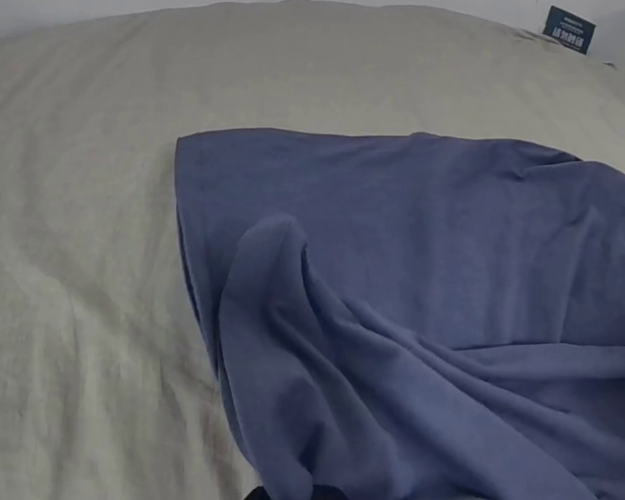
1. Report the depth value at pixel (17,244). Report lengths in inches. A rough figure will do.
roughly 9 in
2. Guess how far pixel (472,360) is from the lens. Report lengths in inches. A rough figure will do.
roughly 7 in
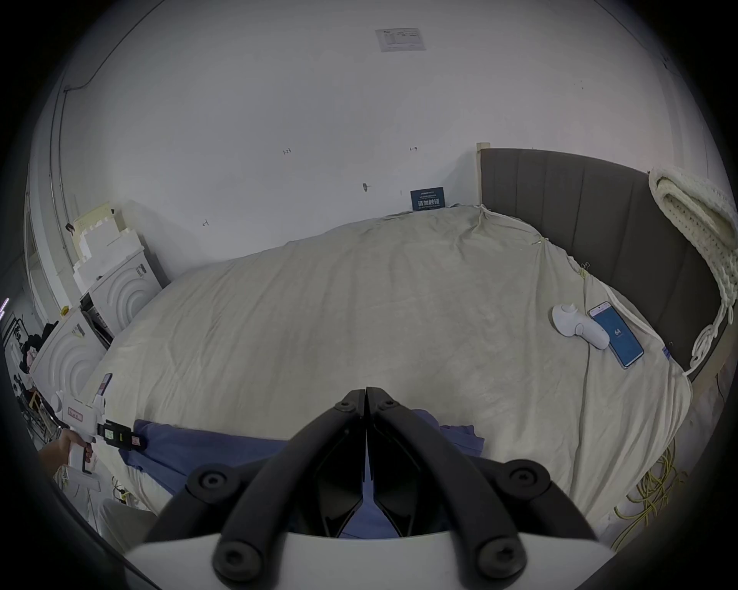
3. Report the depth value at pixel (468,201). Report lengths in inches. A rough figure will do.
roughly 41 in
4. Guess how far pixel (203,364) is from the lens. Report lengths in inches. A rough figure will do.
roughly 16 in
